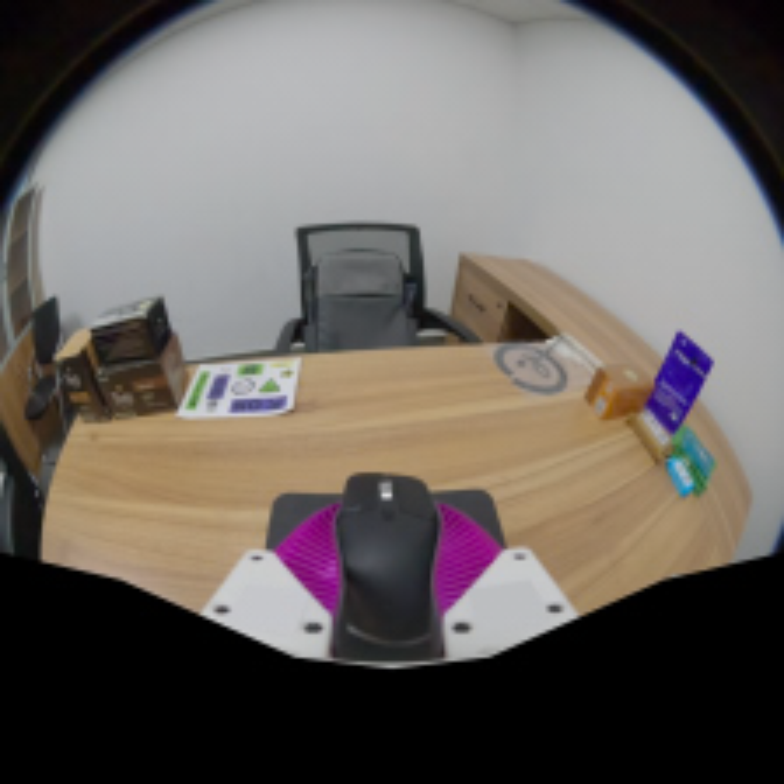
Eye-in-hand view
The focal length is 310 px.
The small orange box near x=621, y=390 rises 79 mm from the work surface.
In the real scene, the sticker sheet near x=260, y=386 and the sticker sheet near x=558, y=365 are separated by 584 mm, point to point.
